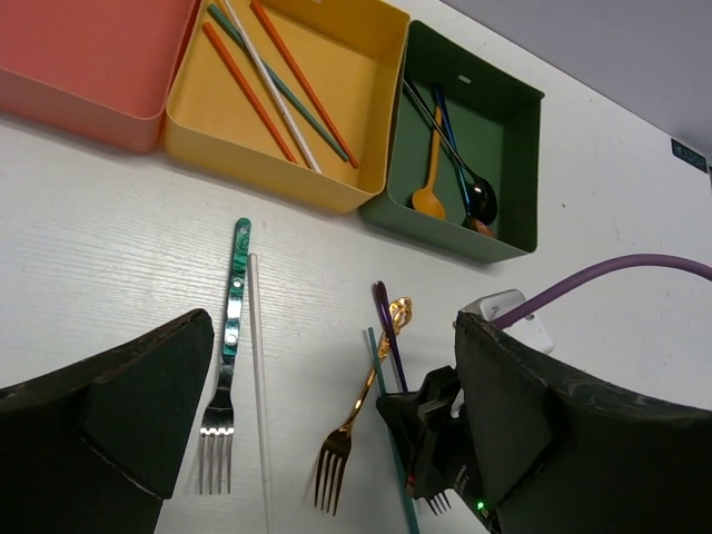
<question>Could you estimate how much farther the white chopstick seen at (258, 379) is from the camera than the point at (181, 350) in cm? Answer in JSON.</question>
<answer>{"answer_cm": 23.2}</answer>
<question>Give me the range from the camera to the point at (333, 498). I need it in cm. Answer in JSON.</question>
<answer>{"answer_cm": 36.2}</answer>
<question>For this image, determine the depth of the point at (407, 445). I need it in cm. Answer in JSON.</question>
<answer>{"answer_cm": 34.8}</answer>
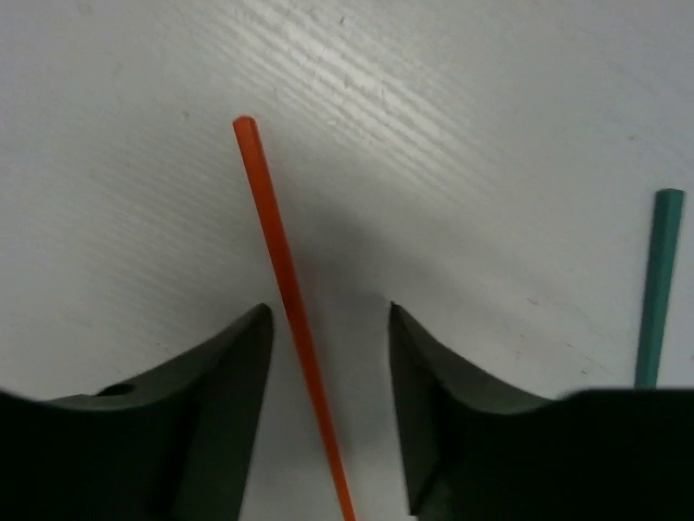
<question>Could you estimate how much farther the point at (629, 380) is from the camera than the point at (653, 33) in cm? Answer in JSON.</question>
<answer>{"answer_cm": 3.5}</answer>
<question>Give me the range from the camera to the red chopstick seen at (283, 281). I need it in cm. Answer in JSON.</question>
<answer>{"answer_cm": 15.3}</answer>
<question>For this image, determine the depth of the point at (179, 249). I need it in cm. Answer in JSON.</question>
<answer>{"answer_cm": 14.8}</answer>
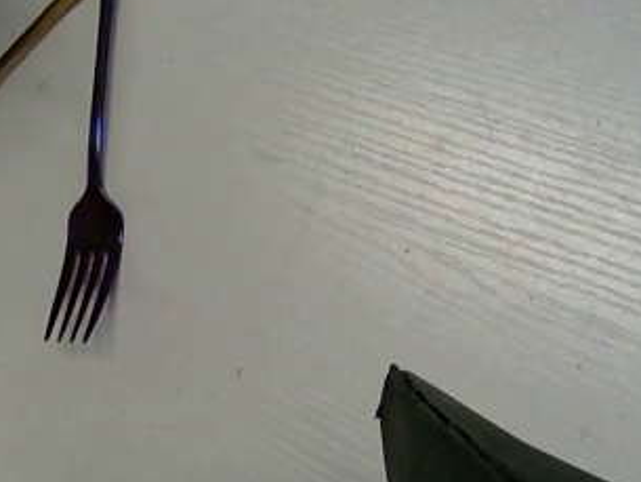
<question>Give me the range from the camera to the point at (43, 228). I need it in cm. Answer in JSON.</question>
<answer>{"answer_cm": 31.9}</answer>
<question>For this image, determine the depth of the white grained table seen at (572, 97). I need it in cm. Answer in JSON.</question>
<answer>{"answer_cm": 28.5}</answer>
